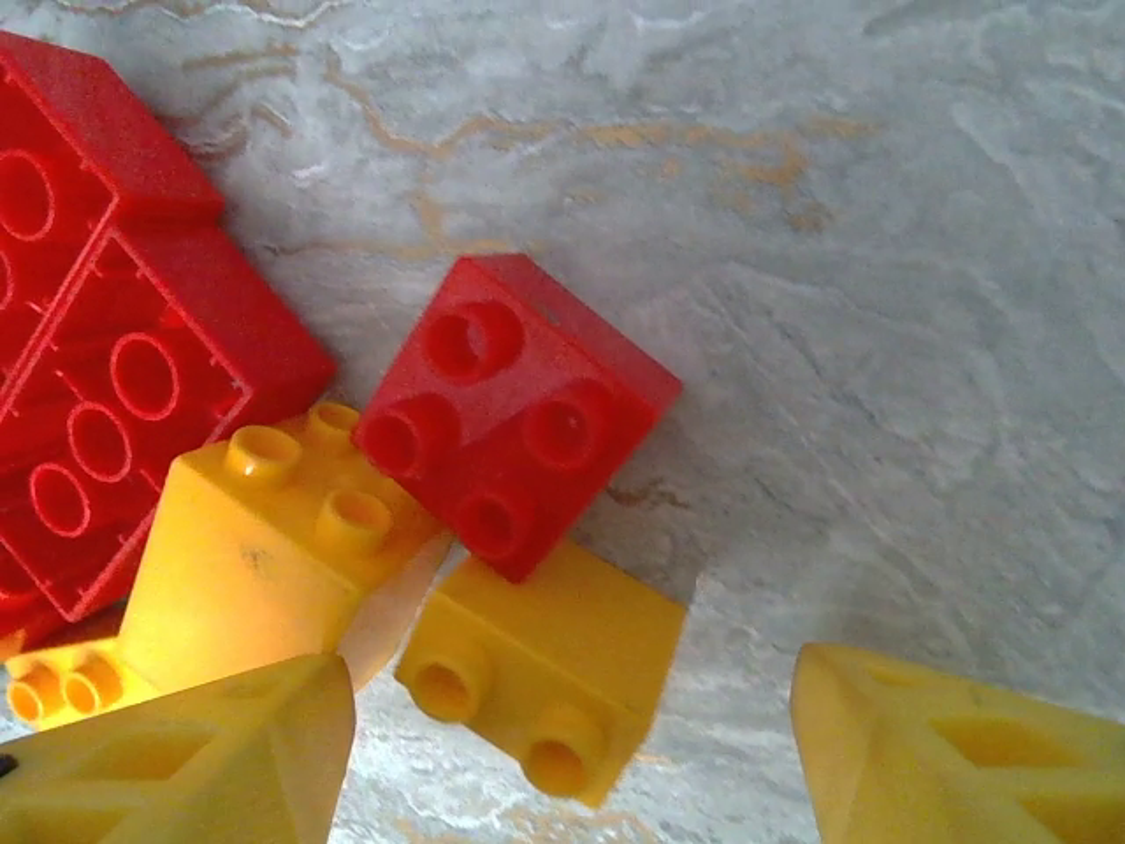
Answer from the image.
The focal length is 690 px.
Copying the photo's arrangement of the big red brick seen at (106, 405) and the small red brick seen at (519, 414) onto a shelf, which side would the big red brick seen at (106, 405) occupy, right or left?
Left
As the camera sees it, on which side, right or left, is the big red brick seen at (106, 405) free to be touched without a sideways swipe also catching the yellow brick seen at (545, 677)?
Left
